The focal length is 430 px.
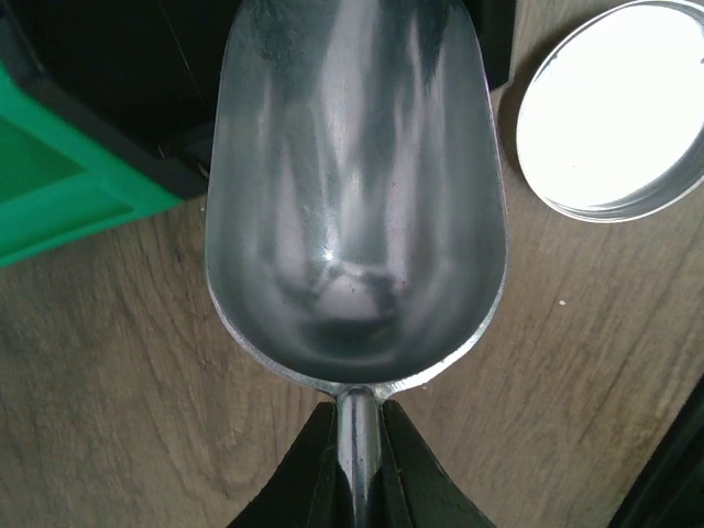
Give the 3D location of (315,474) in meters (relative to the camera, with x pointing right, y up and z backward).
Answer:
(-0.006, -0.030, -0.062)

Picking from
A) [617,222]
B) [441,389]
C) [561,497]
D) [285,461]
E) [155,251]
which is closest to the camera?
[285,461]

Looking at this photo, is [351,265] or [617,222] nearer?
[351,265]

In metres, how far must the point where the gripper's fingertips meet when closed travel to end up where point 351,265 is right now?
0.05

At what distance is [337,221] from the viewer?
13.2 centimetres

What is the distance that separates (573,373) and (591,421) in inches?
1.68

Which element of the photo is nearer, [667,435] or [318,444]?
[318,444]

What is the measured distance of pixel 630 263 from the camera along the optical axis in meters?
0.21

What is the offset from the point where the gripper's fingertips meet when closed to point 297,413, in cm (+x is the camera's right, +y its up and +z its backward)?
(-3.9, -6.1, -18.7)

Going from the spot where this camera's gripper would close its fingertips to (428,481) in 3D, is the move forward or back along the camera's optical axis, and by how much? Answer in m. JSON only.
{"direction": "back", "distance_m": 0.035}

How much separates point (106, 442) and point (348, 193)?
0.983ft

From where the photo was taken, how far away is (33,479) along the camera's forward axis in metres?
0.34

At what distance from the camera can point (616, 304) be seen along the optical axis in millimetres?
226

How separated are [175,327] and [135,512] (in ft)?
0.67

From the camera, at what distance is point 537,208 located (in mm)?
205

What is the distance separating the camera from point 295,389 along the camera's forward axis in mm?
273

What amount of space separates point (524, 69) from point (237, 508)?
1.171ft

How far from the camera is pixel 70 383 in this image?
28.9 centimetres

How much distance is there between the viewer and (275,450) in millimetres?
302

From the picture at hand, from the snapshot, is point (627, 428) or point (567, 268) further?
point (627, 428)

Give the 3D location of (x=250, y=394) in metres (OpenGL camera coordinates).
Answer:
(-0.069, -0.082, -0.278)

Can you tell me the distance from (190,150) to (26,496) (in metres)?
0.38

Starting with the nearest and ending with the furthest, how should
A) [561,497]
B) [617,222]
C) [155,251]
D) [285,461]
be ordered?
[285,461] < [617,222] < [155,251] < [561,497]

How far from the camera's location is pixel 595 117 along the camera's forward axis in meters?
0.18

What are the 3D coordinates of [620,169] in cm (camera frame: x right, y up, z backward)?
(11.9, 4.4, -19.2)

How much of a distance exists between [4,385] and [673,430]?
0.44 metres

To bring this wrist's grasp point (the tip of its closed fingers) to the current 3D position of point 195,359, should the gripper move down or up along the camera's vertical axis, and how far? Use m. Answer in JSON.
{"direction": "down", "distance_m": 0.022}
